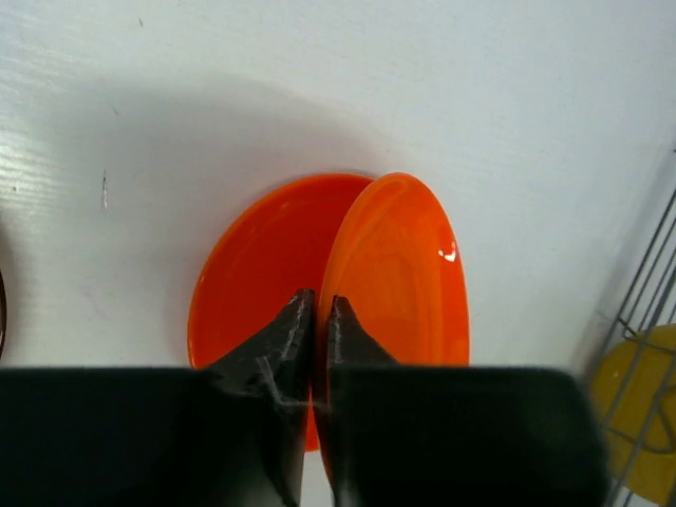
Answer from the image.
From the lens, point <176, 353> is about 0.191 m away.
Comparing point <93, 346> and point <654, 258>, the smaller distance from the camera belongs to point <93, 346>.
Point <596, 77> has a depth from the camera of 0.317 m.
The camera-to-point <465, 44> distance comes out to 0.245 m.
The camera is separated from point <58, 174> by 0.156 m.
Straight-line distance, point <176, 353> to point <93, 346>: 0.034 m.
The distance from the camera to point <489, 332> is 0.308 m.
